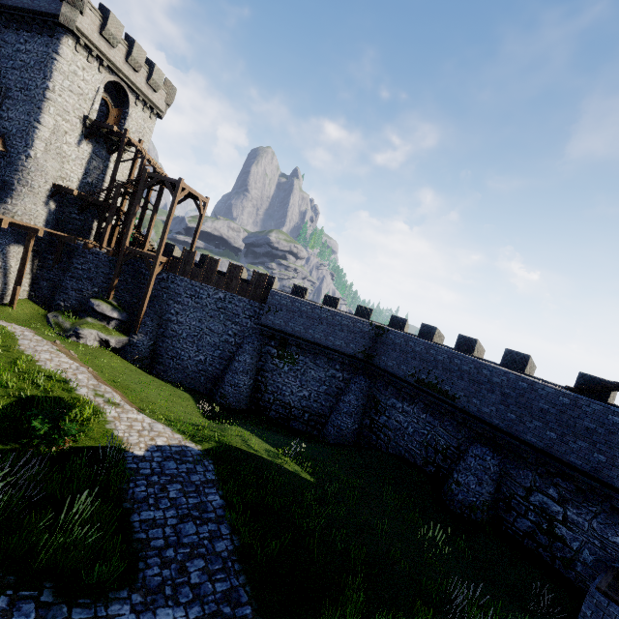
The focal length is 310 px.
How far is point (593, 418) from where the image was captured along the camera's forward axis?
11.7 m

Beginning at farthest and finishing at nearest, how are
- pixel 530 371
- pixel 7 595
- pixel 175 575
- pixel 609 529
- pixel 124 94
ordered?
pixel 124 94 → pixel 530 371 → pixel 609 529 → pixel 175 575 → pixel 7 595

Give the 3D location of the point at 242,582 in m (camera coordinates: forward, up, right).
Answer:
(7.42, -6.55, -1.61)

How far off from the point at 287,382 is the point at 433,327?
11.3 metres

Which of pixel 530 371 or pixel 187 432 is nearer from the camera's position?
pixel 187 432

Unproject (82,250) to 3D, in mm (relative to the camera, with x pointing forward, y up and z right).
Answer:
(24125, 4561, -17679)

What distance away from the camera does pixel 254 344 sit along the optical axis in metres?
22.5

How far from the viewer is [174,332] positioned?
2406cm

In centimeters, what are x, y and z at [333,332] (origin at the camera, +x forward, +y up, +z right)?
(2142, -157, 164)

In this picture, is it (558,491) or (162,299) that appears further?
(162,299)

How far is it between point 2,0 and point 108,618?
36948 millimetres

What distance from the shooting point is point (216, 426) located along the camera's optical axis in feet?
52.7

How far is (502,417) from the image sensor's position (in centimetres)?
1405

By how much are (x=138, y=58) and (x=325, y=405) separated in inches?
1282

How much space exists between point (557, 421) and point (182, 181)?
25996 millimetres

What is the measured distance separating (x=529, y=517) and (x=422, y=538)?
5.23m

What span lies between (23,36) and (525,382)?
38820 millimetres

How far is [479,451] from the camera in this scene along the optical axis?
46.9 ft

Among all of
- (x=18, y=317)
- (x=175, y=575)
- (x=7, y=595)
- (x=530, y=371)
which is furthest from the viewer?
(x=18, y=317)

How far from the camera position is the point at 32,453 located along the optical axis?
30.2 ft

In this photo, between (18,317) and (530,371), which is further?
(18,317)

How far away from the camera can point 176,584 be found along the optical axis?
6.89 metres

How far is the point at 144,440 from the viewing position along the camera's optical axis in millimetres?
11539
